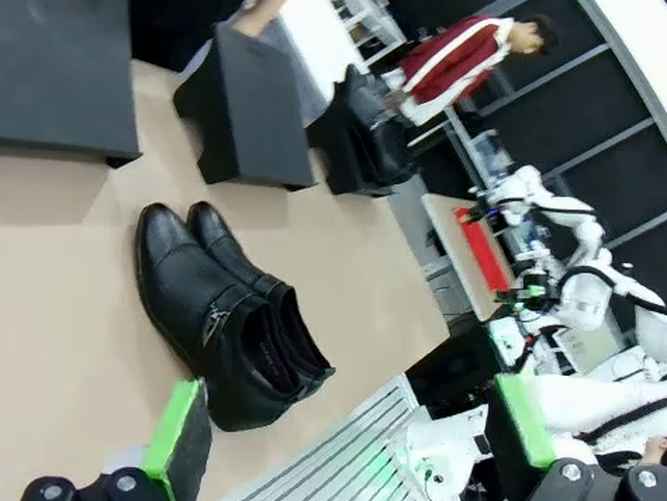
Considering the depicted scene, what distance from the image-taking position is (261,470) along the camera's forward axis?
539 mm

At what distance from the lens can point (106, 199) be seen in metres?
0.534

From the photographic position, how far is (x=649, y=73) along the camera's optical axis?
141.50 inches

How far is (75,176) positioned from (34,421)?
0.891 ft

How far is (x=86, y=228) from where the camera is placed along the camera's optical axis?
495 millimetres

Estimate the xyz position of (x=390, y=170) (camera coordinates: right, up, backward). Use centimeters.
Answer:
(11.8, 16.5, -104.6)

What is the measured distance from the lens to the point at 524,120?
4404 mm

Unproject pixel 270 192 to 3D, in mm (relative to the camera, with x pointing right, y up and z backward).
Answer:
(-105, 98, -850)

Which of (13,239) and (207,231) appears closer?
(13,239)

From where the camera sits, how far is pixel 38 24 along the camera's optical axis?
0.413 meters

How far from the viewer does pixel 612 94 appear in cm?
395.6

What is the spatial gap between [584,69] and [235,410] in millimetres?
4636

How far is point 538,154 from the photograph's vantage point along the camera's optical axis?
172.59 inches

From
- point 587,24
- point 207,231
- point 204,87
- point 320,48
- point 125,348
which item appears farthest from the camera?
point 587,24

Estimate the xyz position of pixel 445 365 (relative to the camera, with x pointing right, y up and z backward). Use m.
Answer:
(0.472, -0.487, -2.091)

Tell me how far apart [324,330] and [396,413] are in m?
0.429

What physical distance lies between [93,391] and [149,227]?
195 mm

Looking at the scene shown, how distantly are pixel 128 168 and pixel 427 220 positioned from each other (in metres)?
1.888

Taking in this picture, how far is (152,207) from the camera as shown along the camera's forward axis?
548mm

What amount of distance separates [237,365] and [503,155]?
408.6 centimetres

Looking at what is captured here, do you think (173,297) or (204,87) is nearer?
(173,297)

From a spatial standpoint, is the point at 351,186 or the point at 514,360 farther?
the point at 514,360

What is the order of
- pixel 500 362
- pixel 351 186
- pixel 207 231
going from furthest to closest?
pixel 500 362 → pixel 351 186 → pixel 207 231
